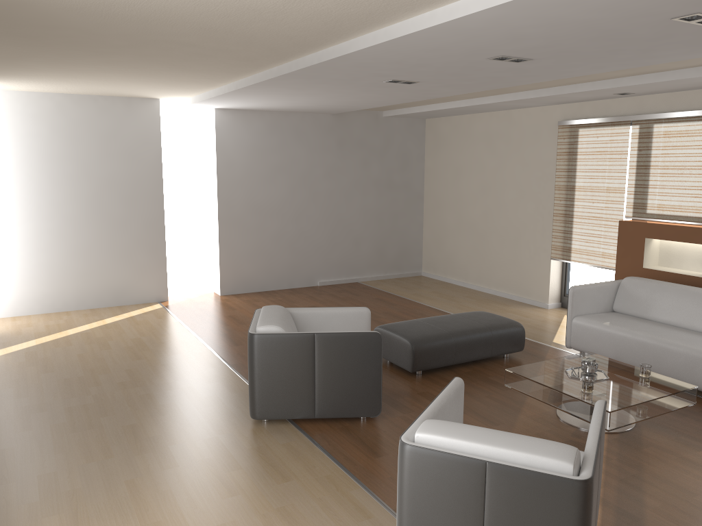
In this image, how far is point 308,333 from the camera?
4.09 meters

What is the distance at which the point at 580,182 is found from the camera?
23.2ft

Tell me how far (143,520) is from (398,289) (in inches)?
240

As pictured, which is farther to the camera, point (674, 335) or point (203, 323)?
point (203, 323)

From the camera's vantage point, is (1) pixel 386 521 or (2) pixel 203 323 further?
(2) pixel 203 323

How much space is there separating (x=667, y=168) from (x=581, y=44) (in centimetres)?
304

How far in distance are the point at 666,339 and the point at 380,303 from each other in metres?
3.67

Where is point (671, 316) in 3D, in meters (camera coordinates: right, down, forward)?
(2.88, 0.48, 5.45)

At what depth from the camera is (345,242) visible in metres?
9.21

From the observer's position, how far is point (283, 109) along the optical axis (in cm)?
816

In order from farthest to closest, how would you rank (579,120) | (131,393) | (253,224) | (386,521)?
(253,224) → (579,120) → (131,393) → (386,521)

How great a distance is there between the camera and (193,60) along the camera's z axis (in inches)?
190

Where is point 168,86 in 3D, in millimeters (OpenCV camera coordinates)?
(-1926, -1868, 6432)

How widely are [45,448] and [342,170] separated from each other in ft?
19.8

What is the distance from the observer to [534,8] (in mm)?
2872

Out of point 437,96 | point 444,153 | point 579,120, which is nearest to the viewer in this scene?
point 437,96

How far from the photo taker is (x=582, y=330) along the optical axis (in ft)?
18.5

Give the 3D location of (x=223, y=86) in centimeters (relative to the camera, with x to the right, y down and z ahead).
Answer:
(-134, -184, 635)

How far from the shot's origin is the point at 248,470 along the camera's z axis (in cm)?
357

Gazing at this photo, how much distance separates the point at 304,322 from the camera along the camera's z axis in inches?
189

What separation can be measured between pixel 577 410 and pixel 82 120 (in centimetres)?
628

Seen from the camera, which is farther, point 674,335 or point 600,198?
point 600,198

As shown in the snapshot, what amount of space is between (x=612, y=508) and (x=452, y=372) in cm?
217
